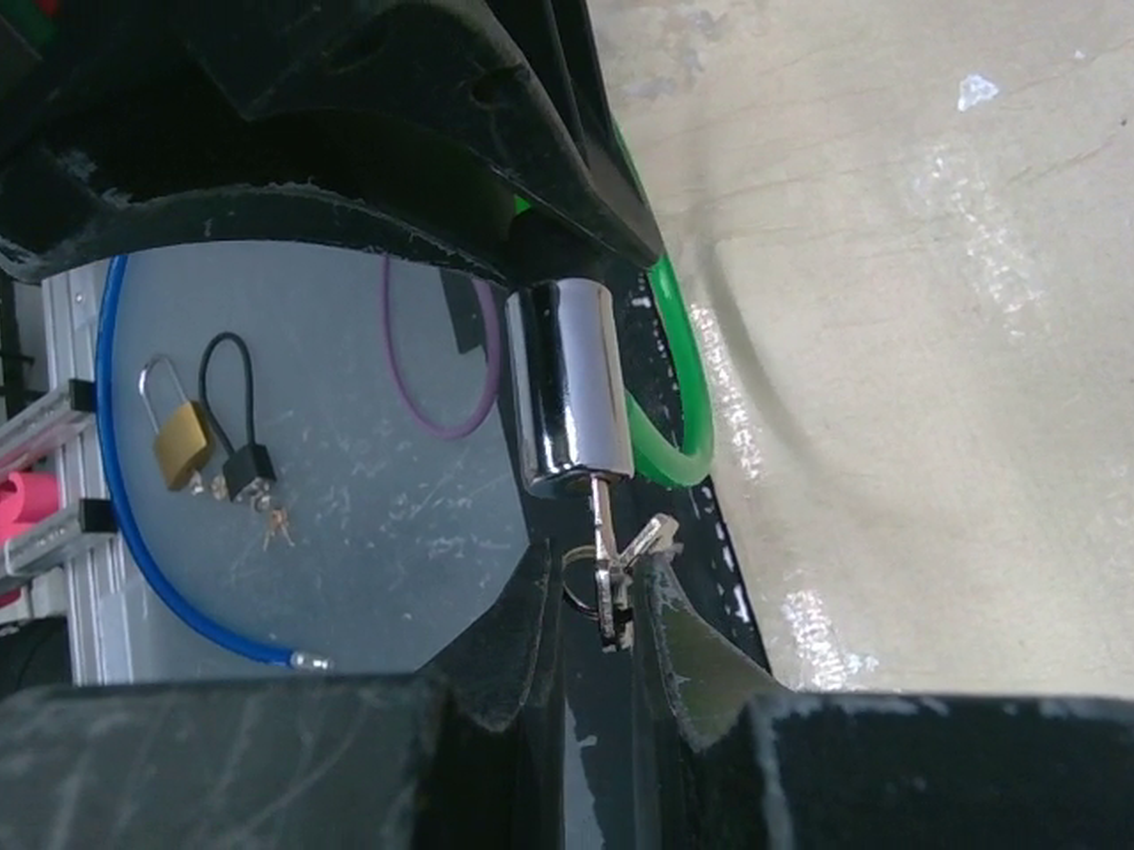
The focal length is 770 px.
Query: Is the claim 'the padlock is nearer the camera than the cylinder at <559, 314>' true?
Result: no
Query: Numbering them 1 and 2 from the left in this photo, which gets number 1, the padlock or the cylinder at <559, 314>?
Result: the padlock
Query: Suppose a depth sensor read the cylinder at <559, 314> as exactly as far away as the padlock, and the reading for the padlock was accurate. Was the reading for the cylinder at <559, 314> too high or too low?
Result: too high
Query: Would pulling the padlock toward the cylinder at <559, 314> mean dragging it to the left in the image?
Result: no
